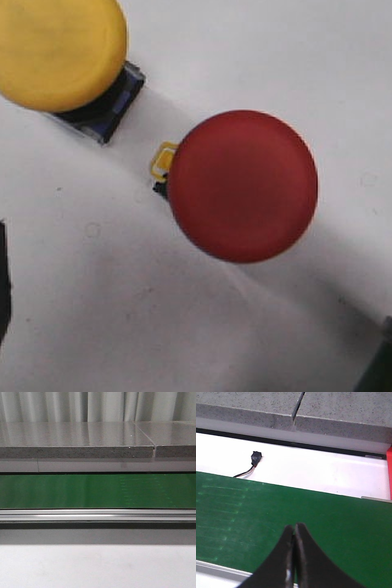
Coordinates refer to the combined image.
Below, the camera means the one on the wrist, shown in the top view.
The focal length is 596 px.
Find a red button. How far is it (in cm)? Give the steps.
Position in the image: (245, 183)
Edge pixels: (201, 123), (286, 250)
Apparent size = √((286 − 201)² + (250 − 123)²) = 153 px
Physical size ≈ 3.8 cm
Depth = focal length × physical size / apparent size = 596 × 3.8 / 153 = 14.8 cm
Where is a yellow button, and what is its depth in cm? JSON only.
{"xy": [49, 38], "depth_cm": 15.1}
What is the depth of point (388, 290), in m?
0.223
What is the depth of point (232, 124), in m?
0.153
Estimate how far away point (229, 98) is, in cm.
23.0
